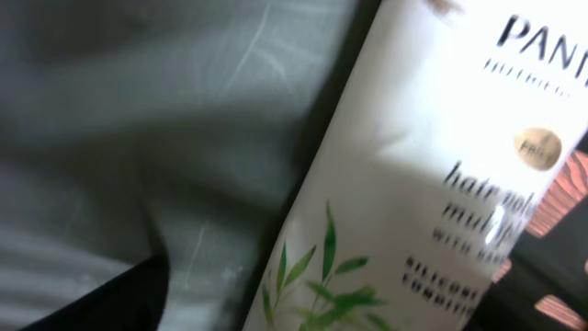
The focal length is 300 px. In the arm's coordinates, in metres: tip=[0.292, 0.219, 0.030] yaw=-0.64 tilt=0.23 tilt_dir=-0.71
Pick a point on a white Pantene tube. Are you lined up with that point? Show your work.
White Pantene tube: pixel (457, 127)
Spot straight below the gripper: (292, 272)
Gap right in the picture: about 0.027 m
Gap up in the picture: about 0.055 m
Picture right, in the arm's axes = (cos(yaw), sin(yaw)) = (cos(-0.64), sin(-0.64)) = (0.802, -0.597)
Picture up, in the arm's axes = (-sin(yaw), cos(yaw)) = (0.597, 0.802)
Move = gap right * picture right + gap up * picture up = 0.027 * (0.802, -0.597) + 0.055 * (0.597, 0.802) = (0.054, 0.028) m
Goal = tip + move = (0.292, 0.219) + (0.054, 0.028) = (0.346, 0.247) m
Length of the move = sqrt(0.054^2 + 0.028^2) = 0.061 m
Lined up (within 0.02 m)? 0.061 >= 0.02, so no
